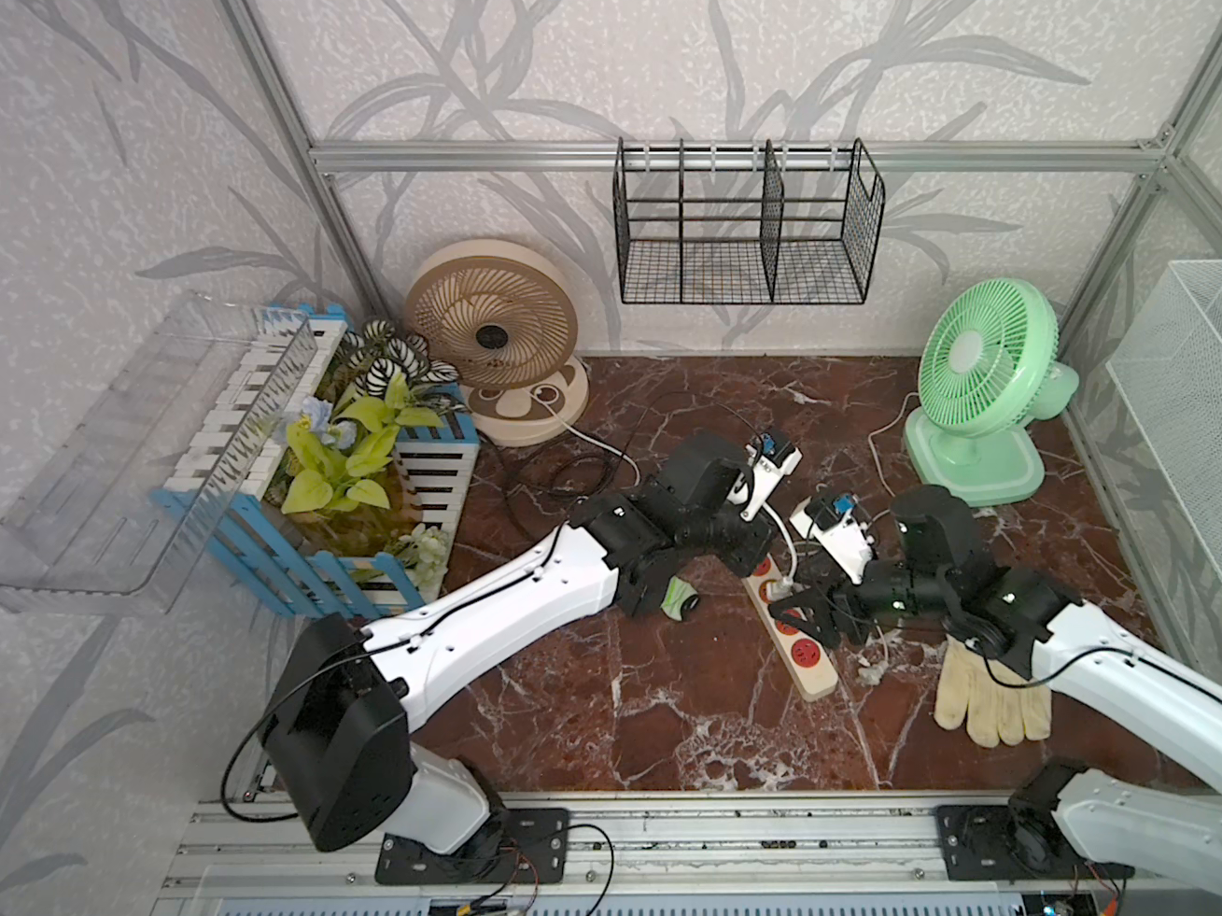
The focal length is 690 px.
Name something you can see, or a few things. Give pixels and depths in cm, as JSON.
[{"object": "beige desk fan", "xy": [498, 318], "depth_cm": 93.8}, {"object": "green potted plant", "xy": [336, 452], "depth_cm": 81.4}, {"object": "blue white wooden crate", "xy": [318, 477], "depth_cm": 75.6}]
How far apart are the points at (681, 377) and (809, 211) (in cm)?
35.2
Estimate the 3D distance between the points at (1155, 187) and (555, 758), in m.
1.11
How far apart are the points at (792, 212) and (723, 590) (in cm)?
57.5
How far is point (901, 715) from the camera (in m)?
0.84
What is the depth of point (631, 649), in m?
0.89
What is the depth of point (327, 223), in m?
1.02
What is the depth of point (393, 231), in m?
1.07
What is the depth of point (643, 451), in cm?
110.2
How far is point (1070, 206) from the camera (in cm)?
105.6
